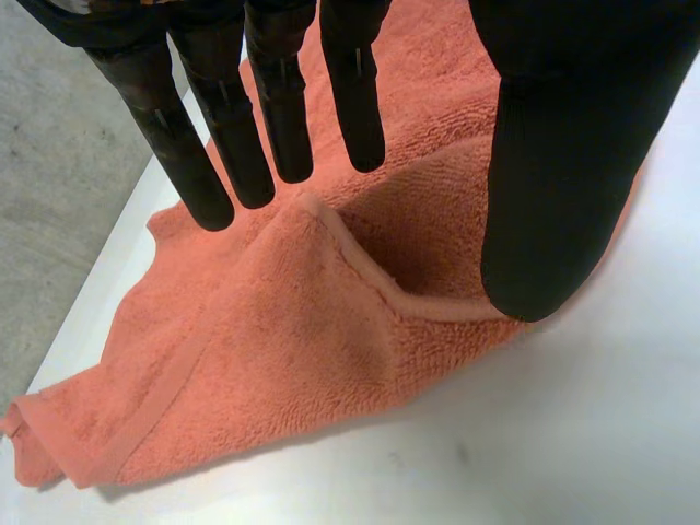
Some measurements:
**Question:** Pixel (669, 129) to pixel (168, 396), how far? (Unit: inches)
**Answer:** 9.7 inches

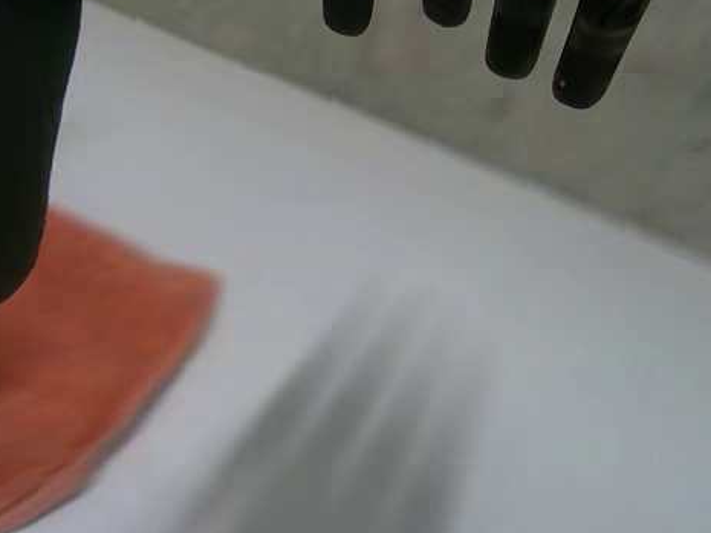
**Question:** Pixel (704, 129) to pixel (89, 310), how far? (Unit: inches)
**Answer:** 23.4 inches

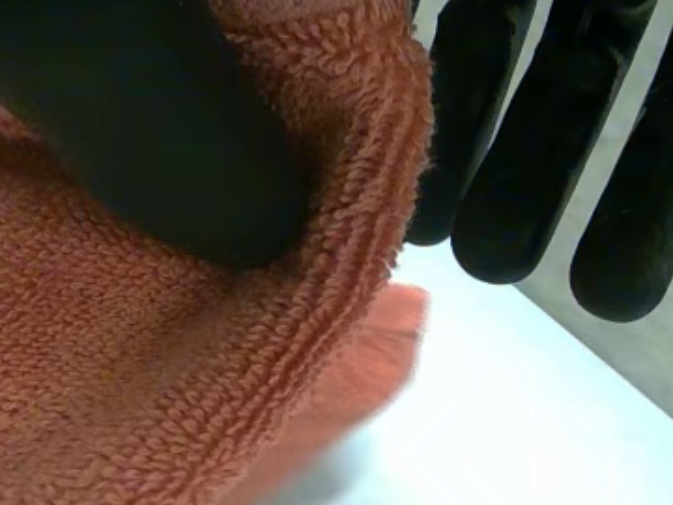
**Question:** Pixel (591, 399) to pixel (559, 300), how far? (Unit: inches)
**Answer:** 5.7 inches

